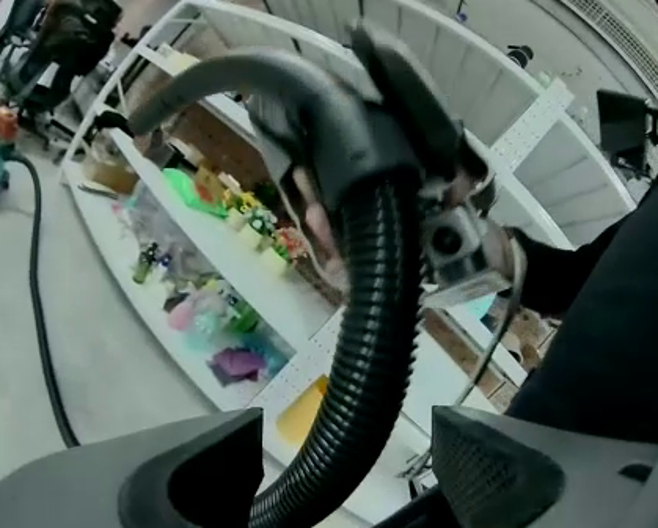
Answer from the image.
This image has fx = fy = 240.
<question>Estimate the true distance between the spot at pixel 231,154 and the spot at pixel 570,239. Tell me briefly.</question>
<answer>That's roughly 89.4 inches.</answer>
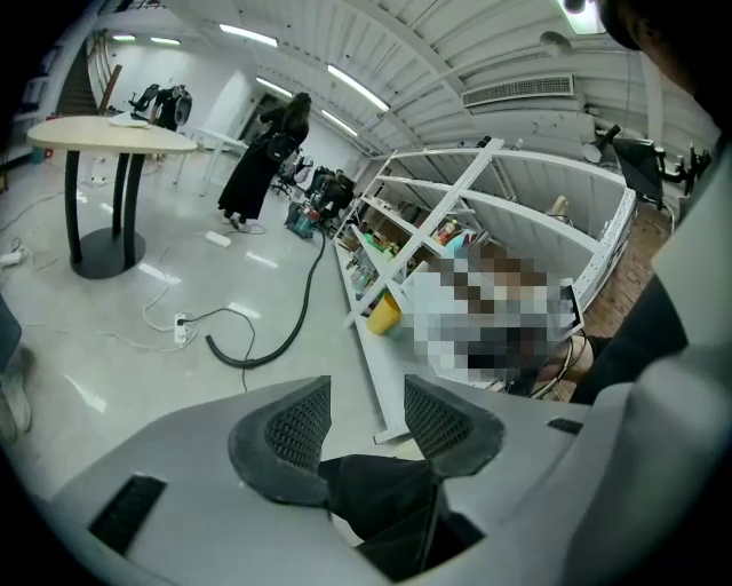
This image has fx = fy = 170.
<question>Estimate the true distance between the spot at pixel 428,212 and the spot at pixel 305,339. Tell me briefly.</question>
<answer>That's roughly 91.3 inches.</answer>
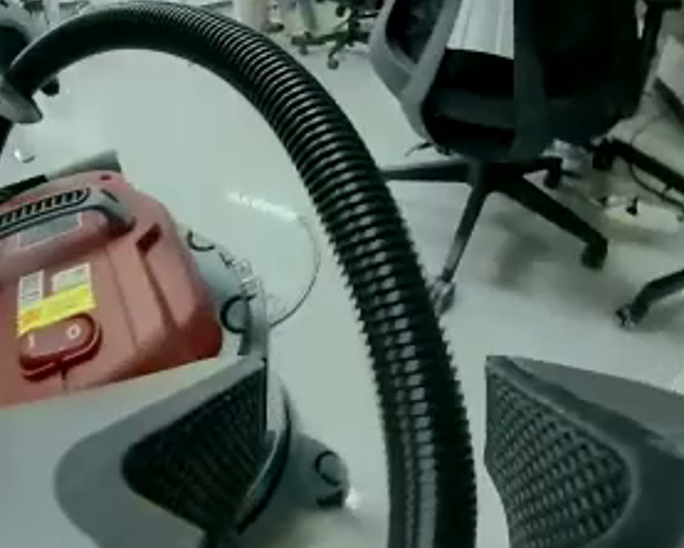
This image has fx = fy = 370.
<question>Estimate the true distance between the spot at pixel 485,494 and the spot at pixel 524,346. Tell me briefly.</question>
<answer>That's roughly 11.5 inches.</answer>
